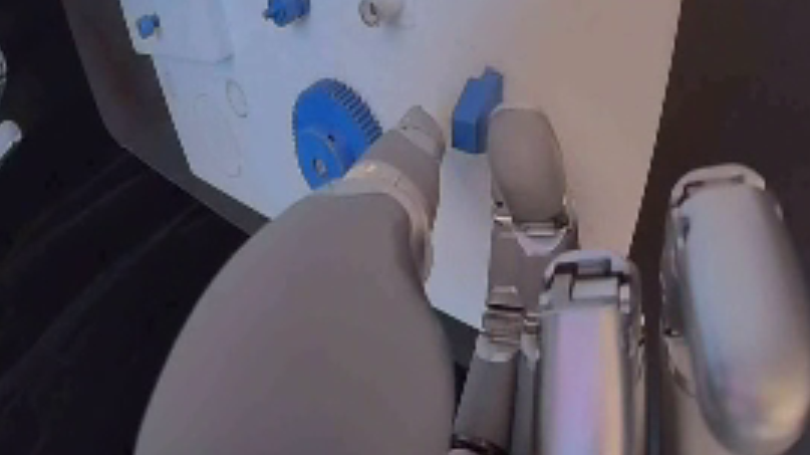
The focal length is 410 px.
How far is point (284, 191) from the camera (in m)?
0.28
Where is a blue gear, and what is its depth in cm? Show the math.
Pixel: (332, 128)
Endpoints: (299, 156), (359, 96)
Span in pixels = √((359 - 299)² + (156 - 96)²) = 85 px
Real span ≈ 4.1 cm
Distance from the camera = focal length × real span / span in pixels = 410 × 4.1 / 85 = 19.8 cm
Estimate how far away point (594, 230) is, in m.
0.15
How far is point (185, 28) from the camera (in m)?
0.23
